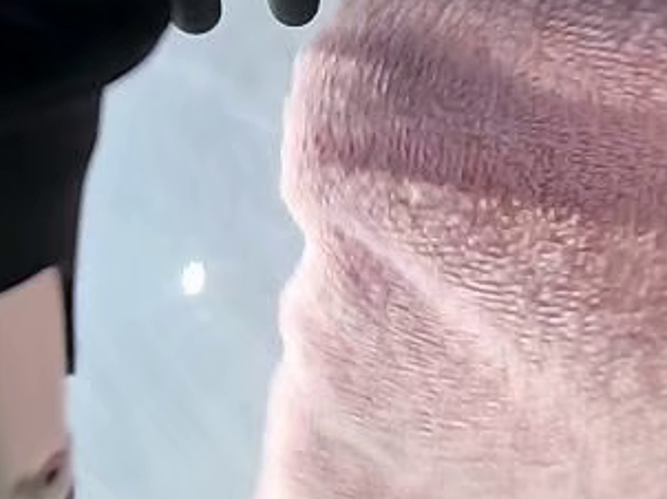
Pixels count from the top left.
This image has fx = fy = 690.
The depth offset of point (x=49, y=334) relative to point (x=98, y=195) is -11.6 inches.
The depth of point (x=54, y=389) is 3.1 inches.
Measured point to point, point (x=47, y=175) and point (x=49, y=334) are 0.7 inches apart.
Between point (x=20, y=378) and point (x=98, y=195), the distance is 12.3 inches.
